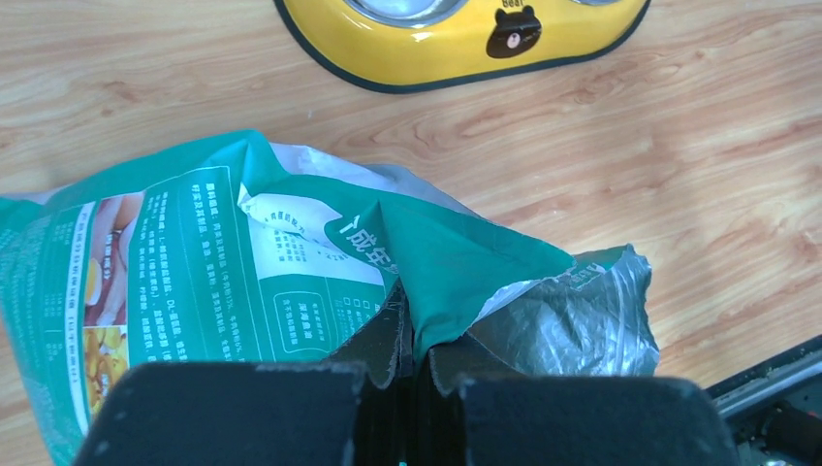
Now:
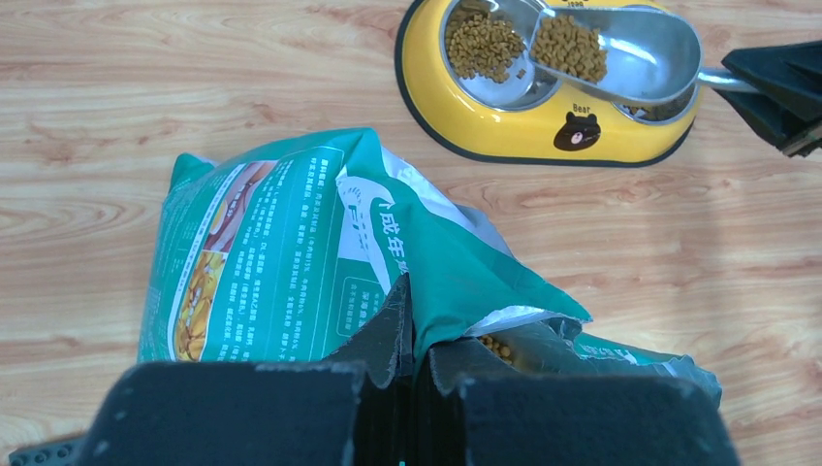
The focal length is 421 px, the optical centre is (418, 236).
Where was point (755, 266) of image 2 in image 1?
[737, 146]
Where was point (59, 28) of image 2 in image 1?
out of view
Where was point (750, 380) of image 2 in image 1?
[737, 268]
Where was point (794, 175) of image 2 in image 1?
[777, 27]
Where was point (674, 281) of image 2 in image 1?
[649, 183]
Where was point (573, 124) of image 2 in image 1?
[506, 25]
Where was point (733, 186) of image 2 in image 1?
[707, 57]
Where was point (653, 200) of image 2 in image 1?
[617, 95]
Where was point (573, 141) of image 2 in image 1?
[510, 45]
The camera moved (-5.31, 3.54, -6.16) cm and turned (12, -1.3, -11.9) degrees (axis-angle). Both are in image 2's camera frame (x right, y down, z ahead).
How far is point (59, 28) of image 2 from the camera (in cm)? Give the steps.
In image 1: out of view, so can't triangulate
Depth ≈ 38.4 cm
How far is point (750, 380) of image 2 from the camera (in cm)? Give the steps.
In image 1: (737, 268)
Lens distortion: small
Corrected for the turn = (737, 268) rotated by (-12, 1.3, 11.9) degrees = (747, 433)
Shift in y = 433 − 380 = 53 px
Pixels from centre = 433 − 236 = 197 px
Depth = (focal length × move down − pixels from centre × move ahead) / shift = (421 × 3.54 − 197 × (-6.16)) / 53 = (1490.34 − (-1213.52)) / 53 = 2703.86 / 53 = 51.0 cm
